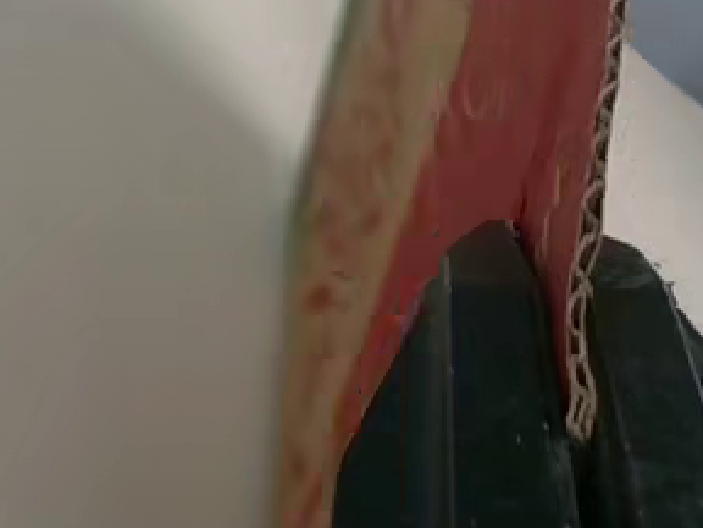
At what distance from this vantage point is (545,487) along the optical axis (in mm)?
61

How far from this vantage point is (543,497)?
0.061m

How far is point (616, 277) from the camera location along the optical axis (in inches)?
2.96

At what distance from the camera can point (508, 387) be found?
67 millimetres

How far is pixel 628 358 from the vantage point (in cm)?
6.8

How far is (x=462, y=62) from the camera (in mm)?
136

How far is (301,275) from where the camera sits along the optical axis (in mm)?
301

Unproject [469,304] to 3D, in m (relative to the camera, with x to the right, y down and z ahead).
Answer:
(0.009, 0.003, 0.073)

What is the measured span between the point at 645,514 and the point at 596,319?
1.7cm

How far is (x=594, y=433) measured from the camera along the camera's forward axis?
6.6 cm

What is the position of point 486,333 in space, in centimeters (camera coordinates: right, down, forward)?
(1.0, 0.5, 7.1)

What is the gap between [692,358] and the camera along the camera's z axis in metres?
0.069

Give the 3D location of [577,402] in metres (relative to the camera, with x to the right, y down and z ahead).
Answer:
(0.016, 0.010, 0.068)
